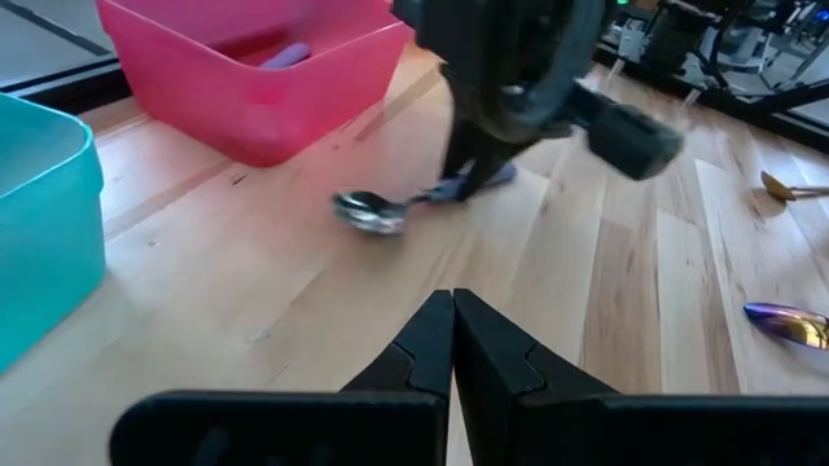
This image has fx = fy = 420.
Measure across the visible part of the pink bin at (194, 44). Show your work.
Actual span ≈ 17.9 cm
Opposite edges: (130, 83), (387, 83)
Span in the image = 387 - 130 = 257 px
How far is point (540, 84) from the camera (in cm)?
19.5
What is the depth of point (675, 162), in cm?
41.4
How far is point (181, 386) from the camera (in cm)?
15.5
